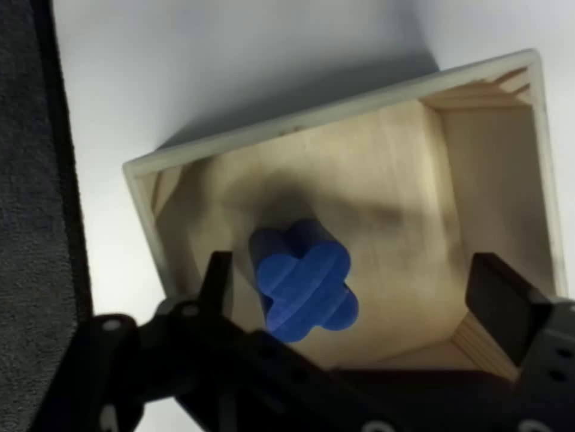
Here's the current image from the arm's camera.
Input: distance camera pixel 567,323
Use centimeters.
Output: About 11.3 cm.
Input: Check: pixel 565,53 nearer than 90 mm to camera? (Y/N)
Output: N
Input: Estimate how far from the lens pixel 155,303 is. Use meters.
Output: It's 0.198 m away.
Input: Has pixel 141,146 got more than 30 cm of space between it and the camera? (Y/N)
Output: N
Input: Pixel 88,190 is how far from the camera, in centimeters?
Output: It's 18.2 cm away.
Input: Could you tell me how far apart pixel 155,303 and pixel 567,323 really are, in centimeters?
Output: Just about 15.6 cm.
